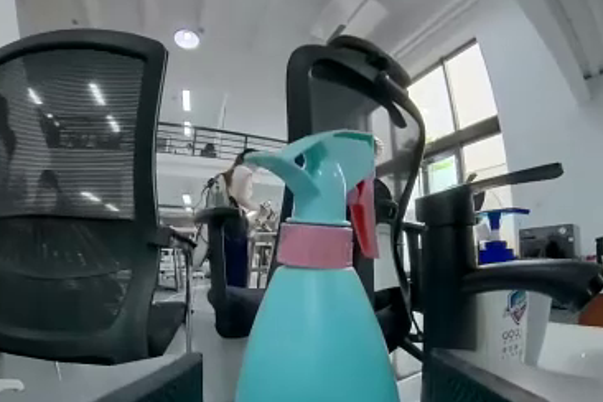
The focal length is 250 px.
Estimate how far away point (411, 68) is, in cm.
438.6
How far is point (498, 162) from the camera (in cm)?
327.6
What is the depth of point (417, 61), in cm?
419.9
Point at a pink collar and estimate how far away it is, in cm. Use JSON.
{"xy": [317, 244], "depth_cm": 8.2}
